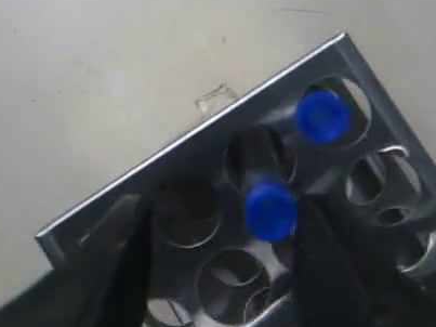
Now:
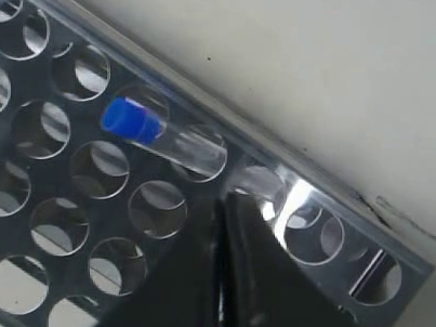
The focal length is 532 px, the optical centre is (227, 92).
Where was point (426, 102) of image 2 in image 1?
out of view
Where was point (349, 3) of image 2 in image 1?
out of view
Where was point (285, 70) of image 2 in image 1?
out of view
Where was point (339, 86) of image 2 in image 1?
out of view
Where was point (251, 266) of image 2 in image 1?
on the gripper
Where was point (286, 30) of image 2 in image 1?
out of view
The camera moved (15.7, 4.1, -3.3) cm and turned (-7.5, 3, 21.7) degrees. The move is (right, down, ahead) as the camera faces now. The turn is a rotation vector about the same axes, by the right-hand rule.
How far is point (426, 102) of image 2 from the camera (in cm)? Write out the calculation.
Same point in image 1: out of view, so can't triangulate
Estimated depth ≈ 28.1 cm
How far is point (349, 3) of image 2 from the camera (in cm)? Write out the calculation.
Same point in image 1: out of view, so can't triangulate
Estimated depth ≈ 27.7 cm
